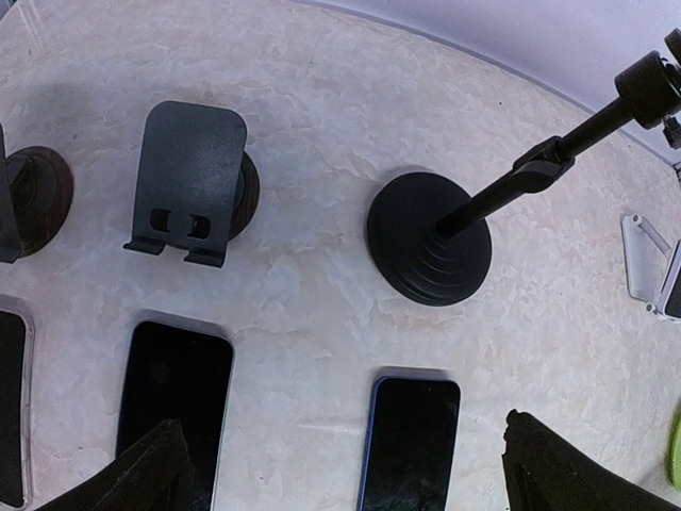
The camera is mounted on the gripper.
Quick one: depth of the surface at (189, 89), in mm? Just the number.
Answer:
285
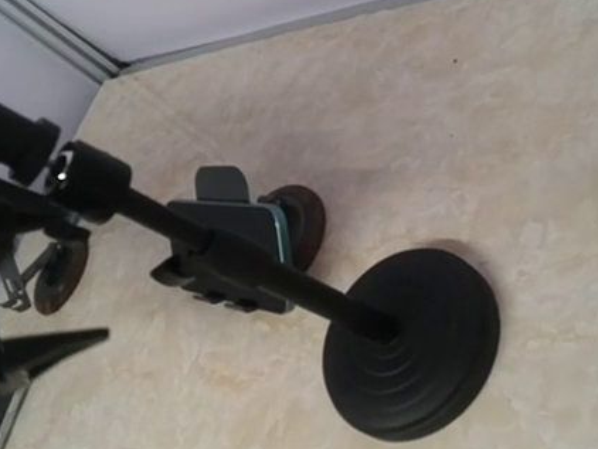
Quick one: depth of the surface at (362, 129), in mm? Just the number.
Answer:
533
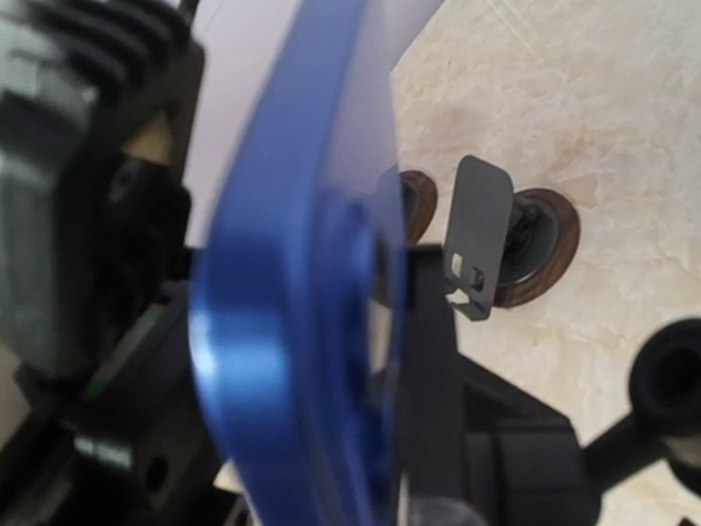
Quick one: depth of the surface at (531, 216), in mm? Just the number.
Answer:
470
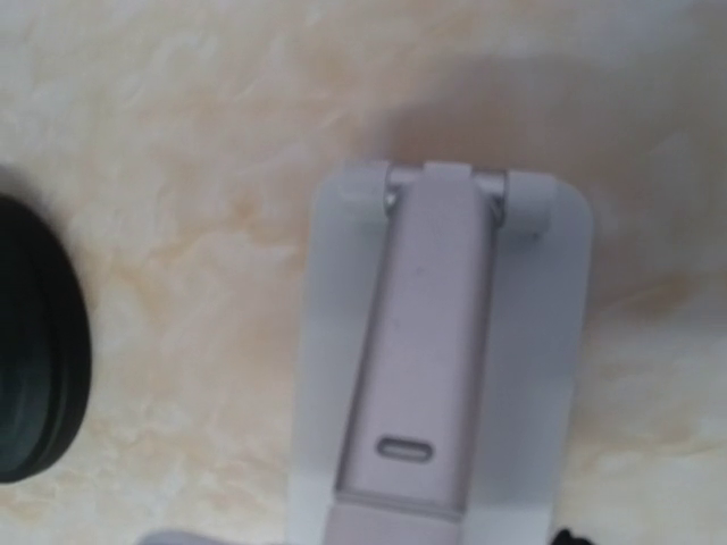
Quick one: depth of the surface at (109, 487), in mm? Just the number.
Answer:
189
